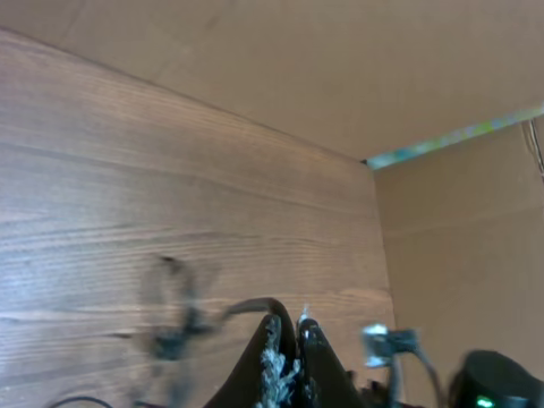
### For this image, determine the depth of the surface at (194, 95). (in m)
About 0.714 m

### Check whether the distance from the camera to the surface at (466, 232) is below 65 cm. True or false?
False

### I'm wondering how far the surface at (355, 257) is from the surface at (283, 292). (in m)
About 0.294 m

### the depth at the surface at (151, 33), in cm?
About 55.0 cm

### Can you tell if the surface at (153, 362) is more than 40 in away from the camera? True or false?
False

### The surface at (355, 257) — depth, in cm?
About 98.1 cm

